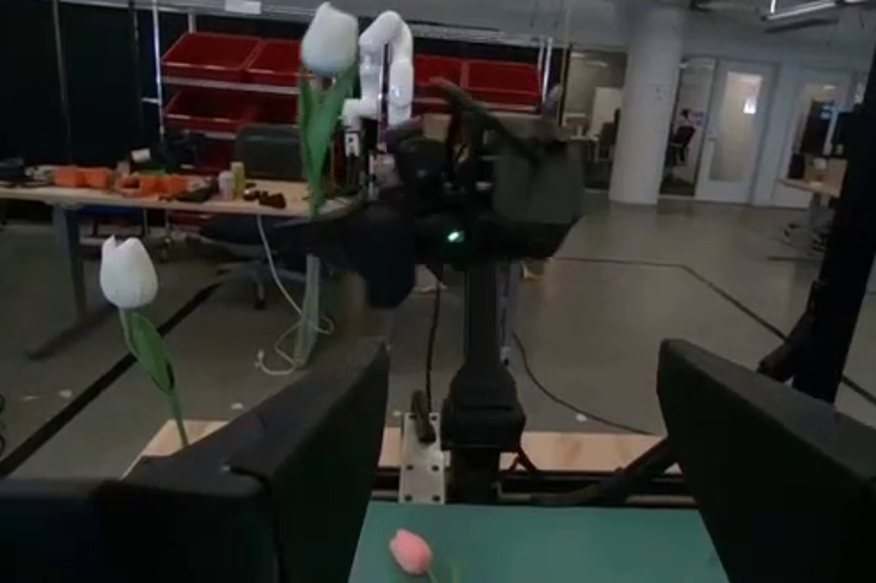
Only counting the approach direction, the white tulip at (130, 284) is forward of the fingertip plane by 0.234m.
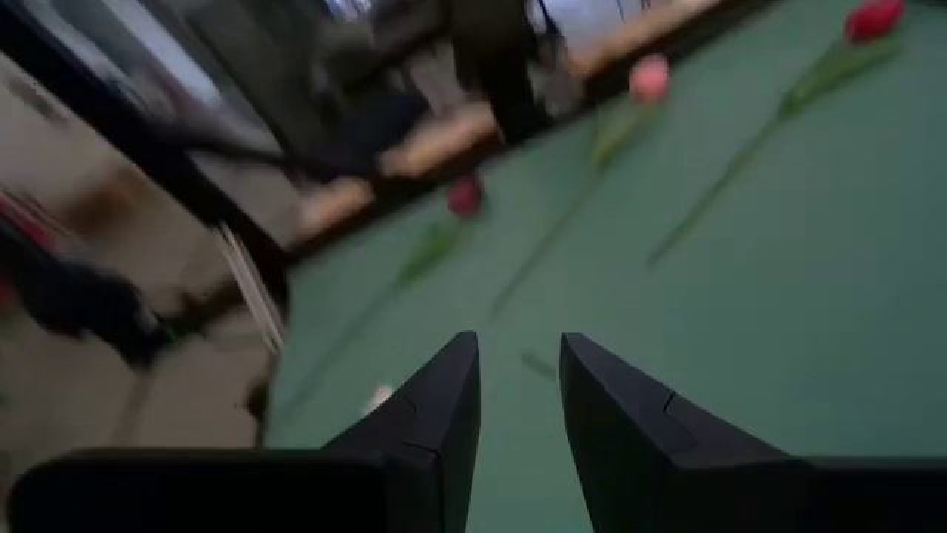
Only counting the approach direction, the stem at (742, 160) is forward of the fingertip plane by 0.315m.
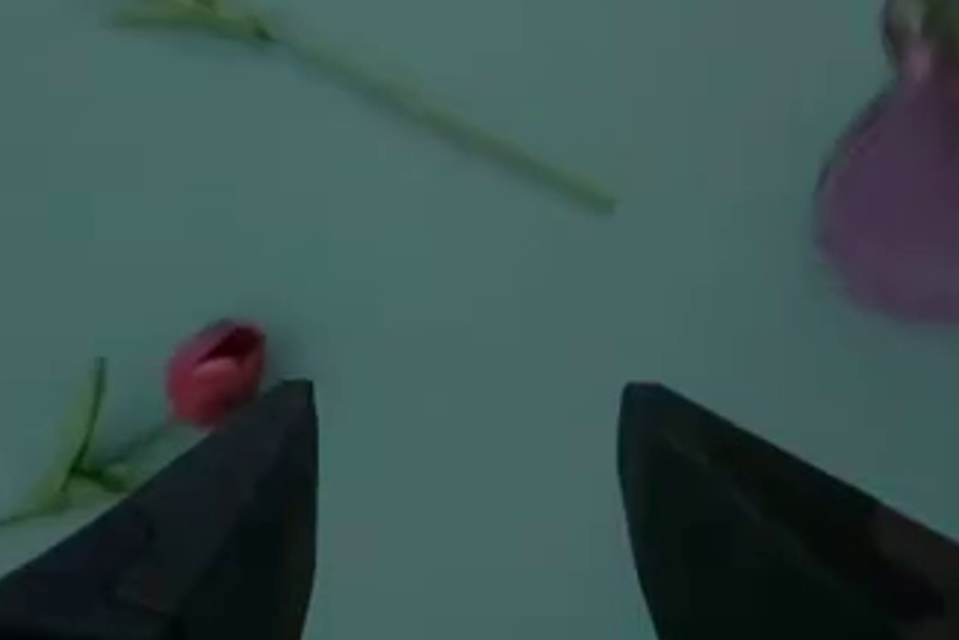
Only counting the approach direction, the purple vase is forward of the fingertip plane by 0.142m.
